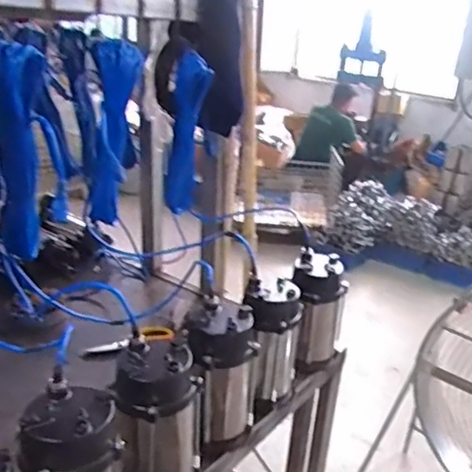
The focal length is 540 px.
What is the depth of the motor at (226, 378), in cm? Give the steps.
Edge pixels: (212, 296), (239, 436)
Physical span ≈ 26.6 cm
Span in pixels = √((239 - 212)² + (436 - 296)²) = 143 px
Depth = focal length × physical span / span in pixels = 540 × 26.6 / 143 = 100.4 cm
